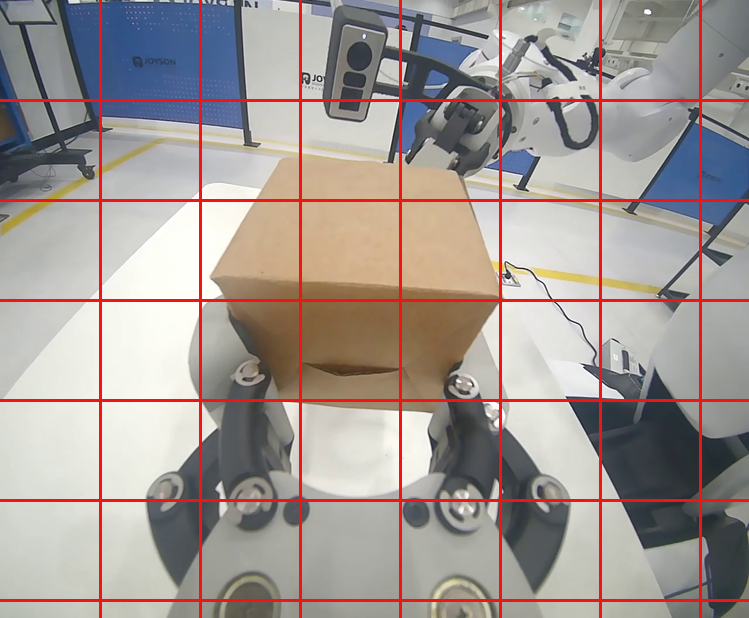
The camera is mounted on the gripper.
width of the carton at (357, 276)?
Maybe 80mm.
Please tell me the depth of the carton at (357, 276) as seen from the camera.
77mm, roughly.
